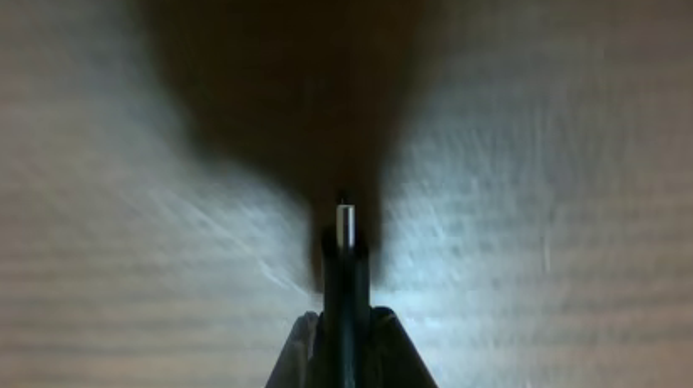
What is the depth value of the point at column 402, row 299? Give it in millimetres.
109 millimetres.
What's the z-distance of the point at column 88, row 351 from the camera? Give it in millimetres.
119 millimetres.
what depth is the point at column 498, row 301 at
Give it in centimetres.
11.0 centimetres.
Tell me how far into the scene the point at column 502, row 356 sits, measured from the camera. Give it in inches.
4.8 inches.
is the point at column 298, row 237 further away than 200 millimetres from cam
No.
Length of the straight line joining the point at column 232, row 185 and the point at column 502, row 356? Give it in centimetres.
7.0 centimetres.
